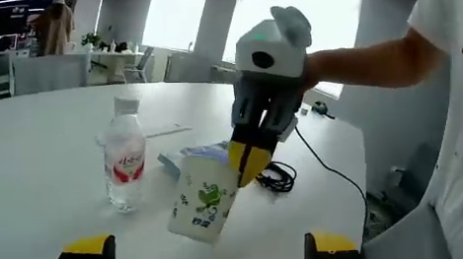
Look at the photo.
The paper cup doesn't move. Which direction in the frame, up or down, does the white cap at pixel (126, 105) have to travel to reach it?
down
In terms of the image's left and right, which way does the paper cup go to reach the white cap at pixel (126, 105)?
left
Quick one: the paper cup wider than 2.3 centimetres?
yes
